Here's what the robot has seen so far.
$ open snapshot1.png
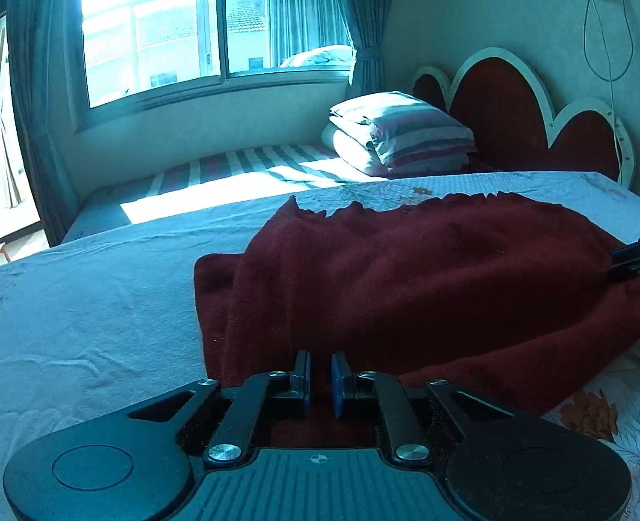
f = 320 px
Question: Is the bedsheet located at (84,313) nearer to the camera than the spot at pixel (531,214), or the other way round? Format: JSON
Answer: {"result": "bedsheet located at (84,313)"}

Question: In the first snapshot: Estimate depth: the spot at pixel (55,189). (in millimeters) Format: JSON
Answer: {"result_mm": 1241}

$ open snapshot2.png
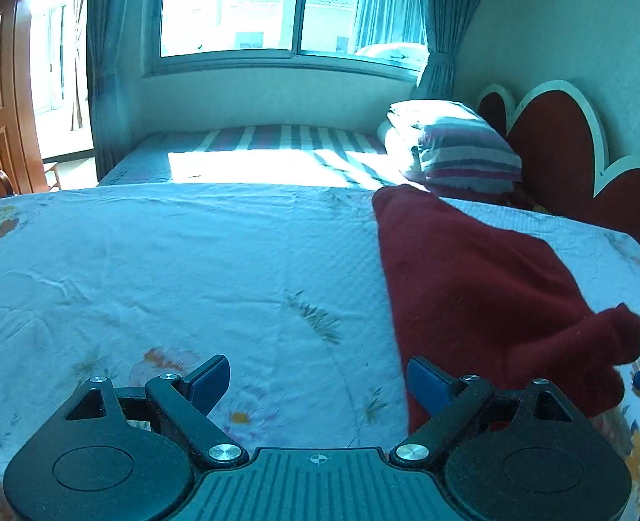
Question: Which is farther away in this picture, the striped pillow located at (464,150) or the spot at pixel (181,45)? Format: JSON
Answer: {"result": "spot at pixel (181,45)"}

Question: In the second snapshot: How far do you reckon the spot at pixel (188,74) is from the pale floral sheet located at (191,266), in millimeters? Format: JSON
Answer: {"result_mm": 1727}

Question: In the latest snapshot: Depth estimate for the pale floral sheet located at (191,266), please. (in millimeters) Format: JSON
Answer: {"result_mm": 306}

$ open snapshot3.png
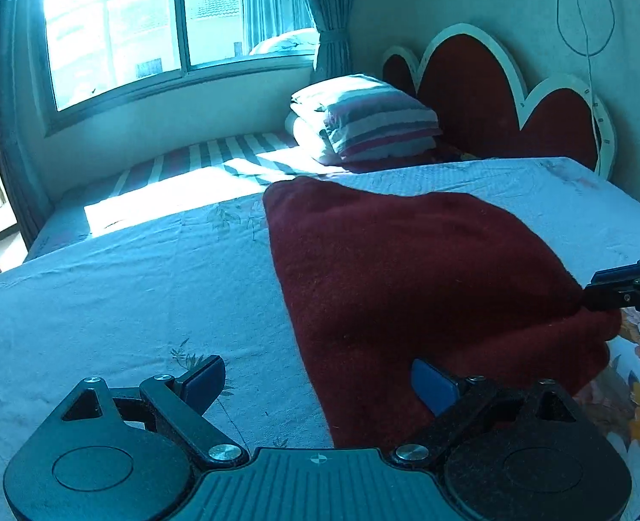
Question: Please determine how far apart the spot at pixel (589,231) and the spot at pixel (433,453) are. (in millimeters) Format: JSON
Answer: {"result_mm": 471}

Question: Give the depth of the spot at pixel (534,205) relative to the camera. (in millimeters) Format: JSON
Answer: {"result_mm": 405}

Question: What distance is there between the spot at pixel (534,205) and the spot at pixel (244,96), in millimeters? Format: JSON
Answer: {"result_mm": 1656}

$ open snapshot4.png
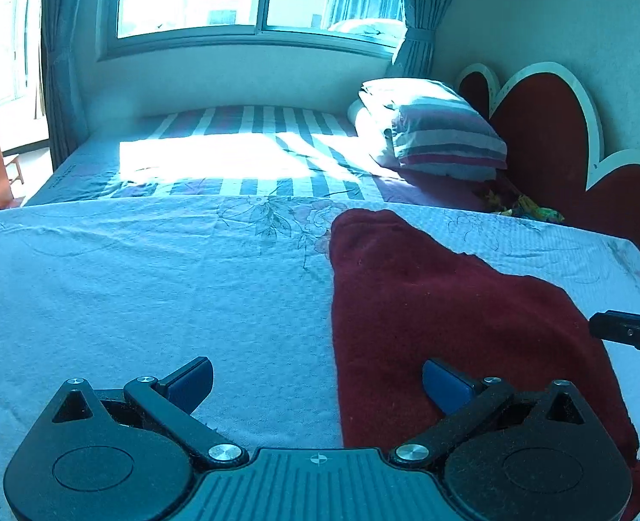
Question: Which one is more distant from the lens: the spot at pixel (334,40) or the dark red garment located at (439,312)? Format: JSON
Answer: {"result": "spot at pixel (334,40)"}

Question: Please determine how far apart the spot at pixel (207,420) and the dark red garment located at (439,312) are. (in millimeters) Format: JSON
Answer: {"result_mm": 148}

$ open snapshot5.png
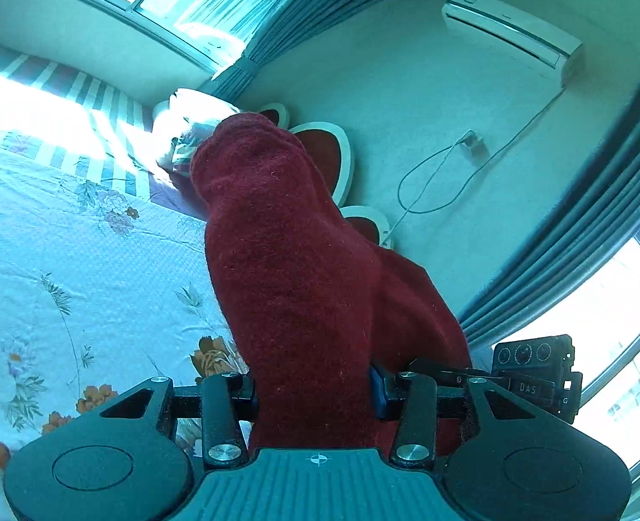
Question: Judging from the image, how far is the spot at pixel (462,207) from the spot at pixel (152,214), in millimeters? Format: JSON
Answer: {"result_mm": 1166}

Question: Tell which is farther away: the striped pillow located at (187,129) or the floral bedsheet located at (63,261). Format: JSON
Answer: {"result": "striped pillow"}

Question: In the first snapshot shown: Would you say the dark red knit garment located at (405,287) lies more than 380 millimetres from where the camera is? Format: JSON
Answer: {"result": false}

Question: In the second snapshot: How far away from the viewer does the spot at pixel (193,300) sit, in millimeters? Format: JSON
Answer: {"result_mm": 268}

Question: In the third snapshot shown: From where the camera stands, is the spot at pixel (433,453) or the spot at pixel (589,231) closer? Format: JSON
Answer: {"result": "spot at pixel (433,453)"}

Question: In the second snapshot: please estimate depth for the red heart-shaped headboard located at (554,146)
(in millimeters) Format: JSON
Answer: {"result_mm": 1109}

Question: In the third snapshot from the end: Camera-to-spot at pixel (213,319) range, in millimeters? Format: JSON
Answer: {"result_mm": 252}

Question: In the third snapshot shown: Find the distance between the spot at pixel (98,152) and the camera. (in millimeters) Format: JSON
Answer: {"result_mm": 1415}

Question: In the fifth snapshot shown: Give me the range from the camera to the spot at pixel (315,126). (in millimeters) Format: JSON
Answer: {"result_mm": 1701}

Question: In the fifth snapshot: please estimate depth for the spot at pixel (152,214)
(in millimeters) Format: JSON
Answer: {"result_mm": 581}

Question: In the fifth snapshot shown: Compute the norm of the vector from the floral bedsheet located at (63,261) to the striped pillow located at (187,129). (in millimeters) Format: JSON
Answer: {"result_mm": 1167}

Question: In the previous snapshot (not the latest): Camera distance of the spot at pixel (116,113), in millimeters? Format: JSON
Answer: {"result_mm": 1376}

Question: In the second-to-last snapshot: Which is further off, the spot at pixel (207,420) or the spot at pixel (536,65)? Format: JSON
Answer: {"result": "spot at pixel (536,65)"}

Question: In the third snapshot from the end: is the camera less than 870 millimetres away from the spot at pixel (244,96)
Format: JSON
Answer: {"result": false}

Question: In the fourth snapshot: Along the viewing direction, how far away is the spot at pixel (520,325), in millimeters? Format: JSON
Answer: {"result_mm": 171}

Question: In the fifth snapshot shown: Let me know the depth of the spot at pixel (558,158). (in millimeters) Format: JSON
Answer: {"result_mm": 1047}

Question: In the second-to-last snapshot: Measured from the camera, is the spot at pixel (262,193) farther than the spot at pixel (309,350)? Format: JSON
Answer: {"result": true}

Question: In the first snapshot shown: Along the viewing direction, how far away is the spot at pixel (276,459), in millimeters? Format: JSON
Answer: {"result_mm": 58}

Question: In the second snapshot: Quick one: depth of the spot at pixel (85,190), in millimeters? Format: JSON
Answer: {"result_mm": 431}

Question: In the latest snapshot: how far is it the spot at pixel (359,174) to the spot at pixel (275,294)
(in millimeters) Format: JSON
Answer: {"result_mm": 1525}

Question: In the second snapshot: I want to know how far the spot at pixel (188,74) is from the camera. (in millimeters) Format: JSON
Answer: {"result_mm": 1505}

